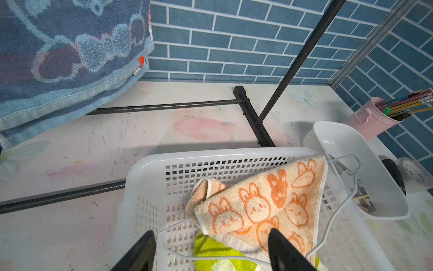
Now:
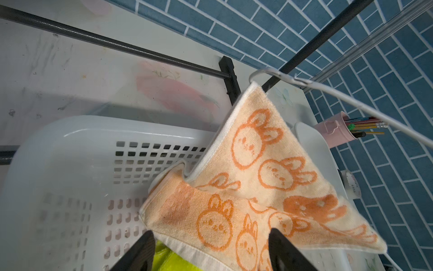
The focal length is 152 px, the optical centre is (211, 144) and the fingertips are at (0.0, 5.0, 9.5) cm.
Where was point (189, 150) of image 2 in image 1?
[209, 164]
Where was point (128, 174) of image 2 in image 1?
[175, 186]
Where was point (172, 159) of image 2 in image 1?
[200, 173]
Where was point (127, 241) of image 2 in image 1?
[179, 232]
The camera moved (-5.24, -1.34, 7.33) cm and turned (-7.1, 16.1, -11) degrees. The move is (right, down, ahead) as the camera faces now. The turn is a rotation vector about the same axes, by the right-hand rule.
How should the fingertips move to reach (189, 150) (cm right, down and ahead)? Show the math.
In image 1: (209, 164)
Lens distortion: small
Without the rotation = (209, 164) rotated by (7.1, -16.1, 11) degrees = (163, 141)
Disparity in x = 163 − 189 = -26 px
Pixels from centre = 163 − 211 = -48 px
Depth = (focal length × move right − pixels from centre × move ahead) / disparity = (152 × (-5.24) − (-48) × 7.33) / (-26) = (-796.48 − (-351.84)) / (-26) = -444.64 / (-26) = 17.1 cm
Right of the camera = (x − centre x) × depth / focal length = (189 − 211) × 17.1 / 152 = -2.5 cm
Down from the camera = (y − centre y) × depth / focal length = (150 − 144) × 17.1 / 152 = 0.7 cm
From the fingertips = (right, down, depth) − fingertips = (-2.5, 0.7, 17.1) − (0.0, 5.0, 9.5) = (-2.5, -4.3, 7.6) cm
Between the fingers? no
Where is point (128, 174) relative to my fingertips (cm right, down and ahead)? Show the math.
In image 1: (175, 186)
Lens distortion: small
Without the rotation = (175, 186) rotated by (7.1, -16.1, 11) degrees = (120, 157)
Disparity in y = 157 − 174 = -17 px
Pixels from centre = 157 − 144 = 13 px
Depth = (focal length × move down − pixels from centre × move ahead) / disparity = (152 × (-1.34) − 13 × 7.33) / (-17) = (-203.68 − 95.29) / (-17) = -298.97 / (-17) = 17.6 cm
Right of the camera ≈ -9.6 cm
Down from the camera ≈ 3.1 cm
From the fingertips = (right, down, depth) − fingertips = (-9.6, 3.1, 17.6) − (0.0, 5.0, 9.5) = (-9.6, -1.9, 8.1) cm
Between the fingers? no
